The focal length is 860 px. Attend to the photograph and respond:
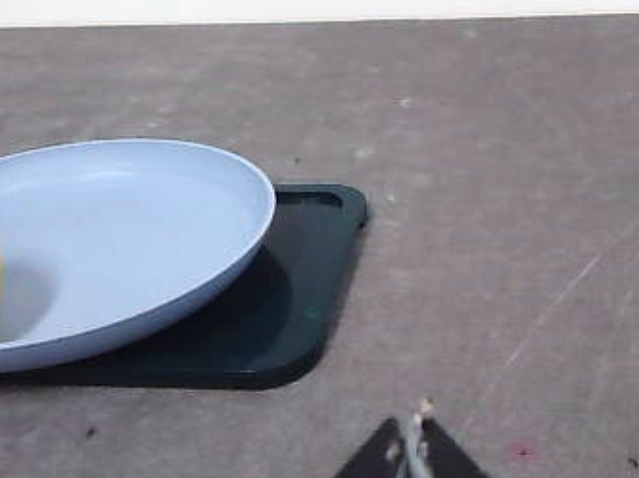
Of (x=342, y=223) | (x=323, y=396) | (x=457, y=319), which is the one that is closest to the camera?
(x=323, y=396)

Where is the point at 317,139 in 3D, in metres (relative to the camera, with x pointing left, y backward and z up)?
(0.001, -0.557, 0.064)

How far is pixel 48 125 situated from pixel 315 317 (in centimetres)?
32.5

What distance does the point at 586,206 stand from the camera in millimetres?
445

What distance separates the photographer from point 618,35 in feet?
2.242

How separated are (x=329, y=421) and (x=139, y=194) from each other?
20.4cm

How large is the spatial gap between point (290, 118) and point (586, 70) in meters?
0.220

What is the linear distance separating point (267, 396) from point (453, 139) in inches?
10.06

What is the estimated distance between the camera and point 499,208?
0.453 m

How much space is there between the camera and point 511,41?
69.2 cm

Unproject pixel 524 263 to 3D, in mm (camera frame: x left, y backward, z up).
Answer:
(-97, -402, -12)

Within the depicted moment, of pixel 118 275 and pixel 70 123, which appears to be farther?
pixel 70 123

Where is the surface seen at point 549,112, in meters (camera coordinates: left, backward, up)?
(-0.151, -0.560, 0.084)

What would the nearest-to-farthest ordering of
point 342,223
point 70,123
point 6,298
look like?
point 6,298 → point 342,223 → point 70,123

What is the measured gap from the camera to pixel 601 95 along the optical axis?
0.575 m

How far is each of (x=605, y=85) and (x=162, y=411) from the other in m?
0.403

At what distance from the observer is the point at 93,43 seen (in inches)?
30.72

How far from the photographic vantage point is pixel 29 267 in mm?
427

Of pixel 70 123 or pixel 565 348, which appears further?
pixel 70 123

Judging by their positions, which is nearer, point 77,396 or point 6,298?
point 77,396

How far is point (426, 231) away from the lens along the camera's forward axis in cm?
44.0

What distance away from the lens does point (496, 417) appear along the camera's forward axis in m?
0.313

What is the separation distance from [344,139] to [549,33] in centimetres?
25.3
